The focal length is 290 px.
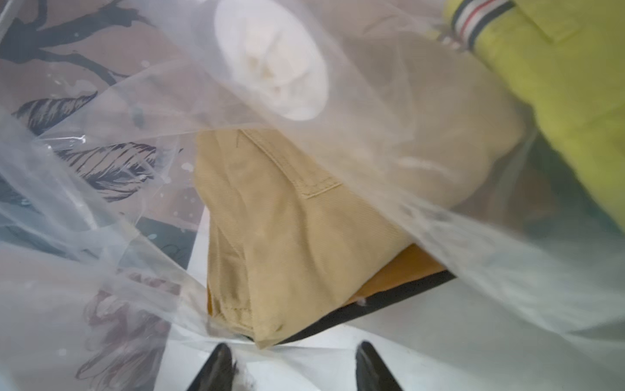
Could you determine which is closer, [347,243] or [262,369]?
[347,243]

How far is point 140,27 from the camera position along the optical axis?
1.690ft

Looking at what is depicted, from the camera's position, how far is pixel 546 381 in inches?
7.15

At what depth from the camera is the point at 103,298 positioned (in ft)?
1.52

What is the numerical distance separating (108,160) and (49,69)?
0.15 metres

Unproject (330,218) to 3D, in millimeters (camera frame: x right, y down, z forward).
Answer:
(11, 15, 203)

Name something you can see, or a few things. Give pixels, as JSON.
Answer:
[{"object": "round white valve", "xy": [270, 56]}]

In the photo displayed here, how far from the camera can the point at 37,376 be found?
399mm

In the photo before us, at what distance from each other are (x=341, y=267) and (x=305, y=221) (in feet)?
0.13

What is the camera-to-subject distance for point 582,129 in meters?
0.13

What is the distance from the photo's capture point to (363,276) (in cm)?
19.1

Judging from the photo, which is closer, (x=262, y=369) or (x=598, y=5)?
(x=598, y=5)

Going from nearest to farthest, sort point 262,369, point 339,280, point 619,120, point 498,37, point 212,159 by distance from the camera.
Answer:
1. point 619,120
2. point 498,37
3. point 339,280
4. point 212,159
5. point 262,369

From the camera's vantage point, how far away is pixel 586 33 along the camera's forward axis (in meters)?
0.14

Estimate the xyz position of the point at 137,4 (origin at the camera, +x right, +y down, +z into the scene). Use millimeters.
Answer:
(-326, -329, 507)

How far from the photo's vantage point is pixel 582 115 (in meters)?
0.13

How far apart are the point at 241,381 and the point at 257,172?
9.40 inches

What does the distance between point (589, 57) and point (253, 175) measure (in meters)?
0.20
